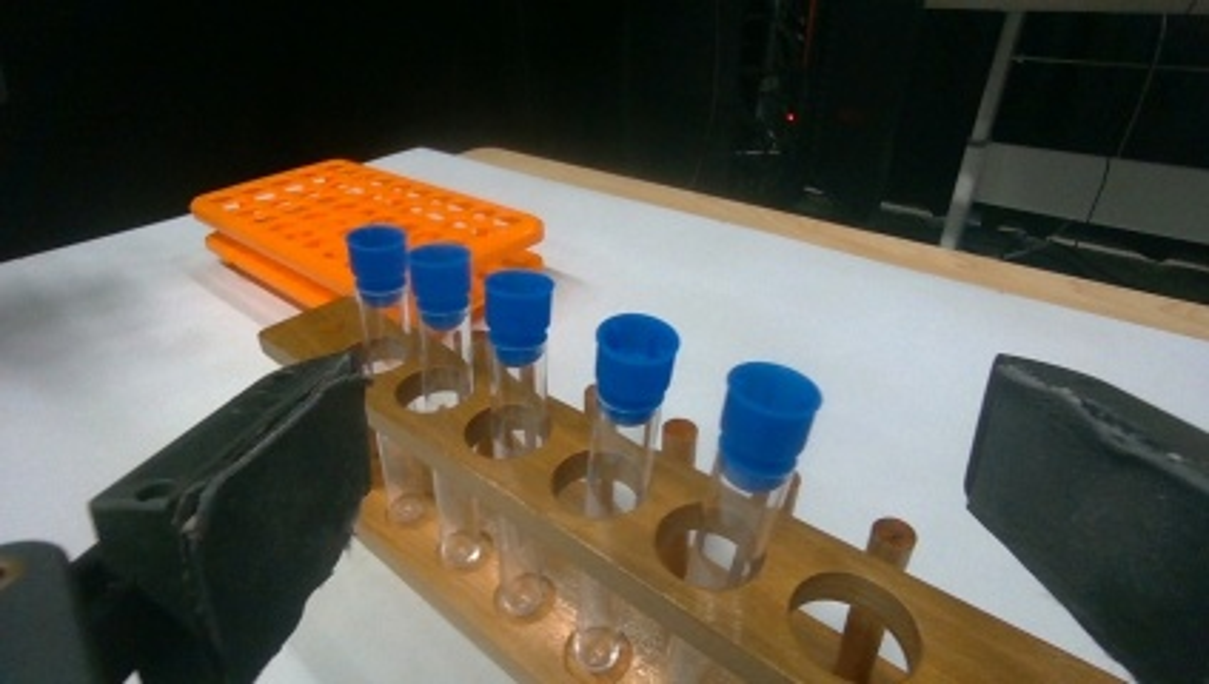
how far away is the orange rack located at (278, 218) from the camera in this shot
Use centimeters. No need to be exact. 41cm or so.
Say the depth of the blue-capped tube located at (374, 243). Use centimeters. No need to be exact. I'd say 18cm.
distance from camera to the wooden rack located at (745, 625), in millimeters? 113mm, roughly.
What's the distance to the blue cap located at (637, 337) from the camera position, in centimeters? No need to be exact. Estimated at 13cm.
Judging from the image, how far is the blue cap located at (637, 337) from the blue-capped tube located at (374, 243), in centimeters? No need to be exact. Around 9cm.
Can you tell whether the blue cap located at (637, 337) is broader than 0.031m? no
